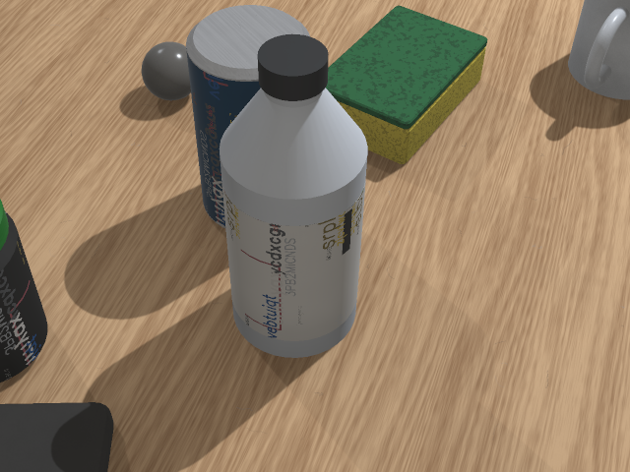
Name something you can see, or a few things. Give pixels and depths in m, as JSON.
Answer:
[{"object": "mug", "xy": [616, 55], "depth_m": 0.615}, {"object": "ball", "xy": [166, 71], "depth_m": 0.601}]

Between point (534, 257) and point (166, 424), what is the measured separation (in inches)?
9.22

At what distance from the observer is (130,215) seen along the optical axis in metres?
0.553

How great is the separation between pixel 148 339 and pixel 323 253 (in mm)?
123

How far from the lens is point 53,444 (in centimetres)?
43.2

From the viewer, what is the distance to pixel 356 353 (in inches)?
19.10

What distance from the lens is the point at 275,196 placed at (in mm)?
396

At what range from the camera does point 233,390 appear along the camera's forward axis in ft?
1.535

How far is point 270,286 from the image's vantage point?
1.450 ft

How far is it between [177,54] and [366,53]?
12.7 cm

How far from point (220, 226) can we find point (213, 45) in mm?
123

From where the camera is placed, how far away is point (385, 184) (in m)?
0.575

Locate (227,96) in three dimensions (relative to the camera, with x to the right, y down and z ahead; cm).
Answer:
(-4.5, -7.2, 46.5)

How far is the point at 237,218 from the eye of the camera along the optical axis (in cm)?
42.1

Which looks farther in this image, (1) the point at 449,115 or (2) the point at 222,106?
(1) the point at 449,115

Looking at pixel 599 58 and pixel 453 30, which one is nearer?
pixel 599 58

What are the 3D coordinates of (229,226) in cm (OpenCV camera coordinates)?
(-4.1, -0.5, 43.6)

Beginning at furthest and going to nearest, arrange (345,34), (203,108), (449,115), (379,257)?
(345,34) > (449,115) > (379,257) > (203,108)
